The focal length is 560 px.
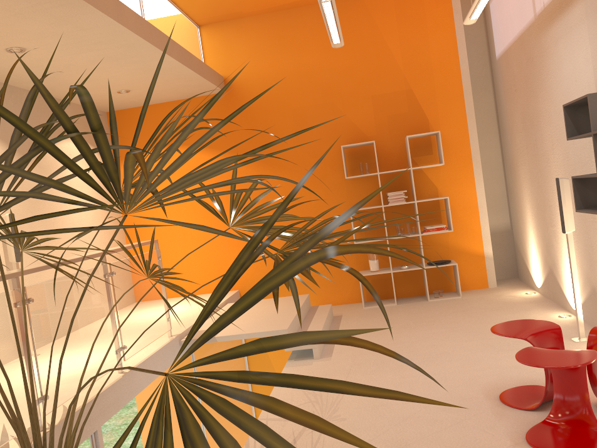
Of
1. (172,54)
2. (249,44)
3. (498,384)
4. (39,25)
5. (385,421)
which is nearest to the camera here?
(385,421)

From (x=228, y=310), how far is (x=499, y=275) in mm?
6951

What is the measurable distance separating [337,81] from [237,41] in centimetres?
142

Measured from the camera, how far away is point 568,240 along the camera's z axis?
4401 mm

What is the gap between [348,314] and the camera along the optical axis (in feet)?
21.6

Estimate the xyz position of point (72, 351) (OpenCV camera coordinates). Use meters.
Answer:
(-1.41, 0.79, 3.49)

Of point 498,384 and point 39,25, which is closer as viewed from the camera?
point 498,384

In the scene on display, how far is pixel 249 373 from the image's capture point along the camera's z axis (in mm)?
1056

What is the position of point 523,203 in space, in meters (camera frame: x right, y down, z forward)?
(2.62, -0.24, 6.44)

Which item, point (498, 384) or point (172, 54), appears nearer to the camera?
point (498, 384)

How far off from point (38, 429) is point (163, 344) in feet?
8.97

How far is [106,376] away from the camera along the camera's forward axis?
13.3ft

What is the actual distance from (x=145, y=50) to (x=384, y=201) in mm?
3455

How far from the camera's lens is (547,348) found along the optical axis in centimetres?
328

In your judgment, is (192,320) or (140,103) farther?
(140,103)

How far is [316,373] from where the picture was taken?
180 inches

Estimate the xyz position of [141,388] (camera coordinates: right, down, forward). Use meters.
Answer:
(-1.20, 1.25, 4.27)

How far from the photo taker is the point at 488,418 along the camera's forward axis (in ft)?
10.8

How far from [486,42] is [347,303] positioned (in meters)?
3.87

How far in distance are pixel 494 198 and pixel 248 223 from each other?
540 cm

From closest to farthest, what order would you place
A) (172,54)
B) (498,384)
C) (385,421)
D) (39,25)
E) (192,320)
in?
(385,421), (498,384), (39,25), (172,54), (192,320)

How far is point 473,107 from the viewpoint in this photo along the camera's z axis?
6.84 m

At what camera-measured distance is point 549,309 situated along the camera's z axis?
5.52m
